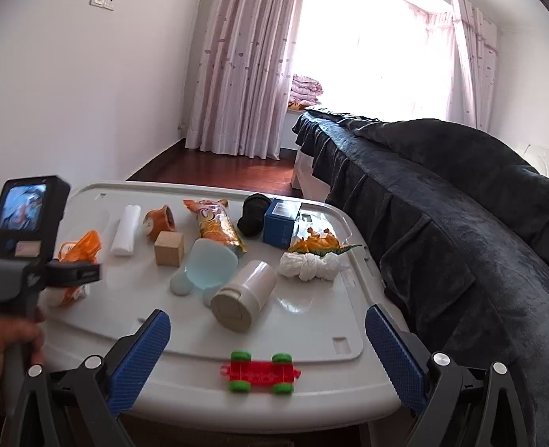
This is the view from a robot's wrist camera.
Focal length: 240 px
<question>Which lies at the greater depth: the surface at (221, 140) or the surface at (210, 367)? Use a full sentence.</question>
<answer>In terms of distance to the camera, between the surface at (221, 140) and the surface at (210, 367) the larger belongs to the surface at (221, 140).</answer>
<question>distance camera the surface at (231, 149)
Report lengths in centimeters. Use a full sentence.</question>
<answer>The distance between the lens and the surface at (231, 149) is 195.6 cm.</answer>
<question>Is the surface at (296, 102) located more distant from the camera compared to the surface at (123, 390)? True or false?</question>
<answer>true</answer>
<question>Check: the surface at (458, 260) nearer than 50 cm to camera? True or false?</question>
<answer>true</answer>
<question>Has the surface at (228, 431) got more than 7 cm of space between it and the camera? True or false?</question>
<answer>true</answer>
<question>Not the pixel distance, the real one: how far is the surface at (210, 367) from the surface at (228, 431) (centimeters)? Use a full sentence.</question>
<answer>Measured in 3D, the distance from the surface at (210, 367) to the surface at (228, 431) is 6.7 cm.</answer>
